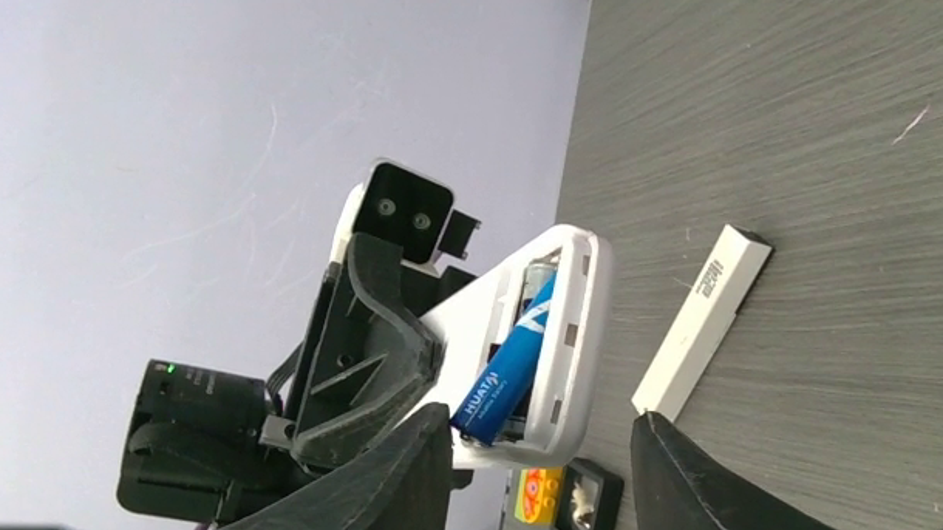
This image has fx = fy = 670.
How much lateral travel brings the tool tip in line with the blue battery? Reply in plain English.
The side offset from the fingertips to the blue battery works out to 0.008 m left.
